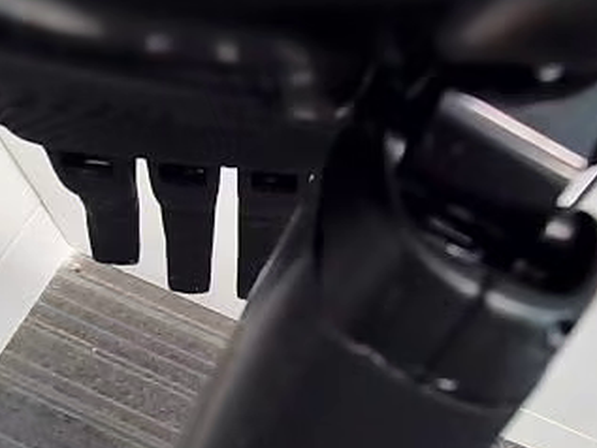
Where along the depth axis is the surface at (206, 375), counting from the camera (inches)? approx. 26.4 inches
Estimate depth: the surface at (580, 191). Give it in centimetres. approx. 28.9 centimetres
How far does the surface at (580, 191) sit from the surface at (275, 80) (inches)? approx. 10.7 inches
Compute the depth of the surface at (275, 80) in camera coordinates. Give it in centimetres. approx. 5.8 centimetres
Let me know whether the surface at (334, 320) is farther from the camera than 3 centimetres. yep
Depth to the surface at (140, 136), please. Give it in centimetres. approx. 7.2 centimetres
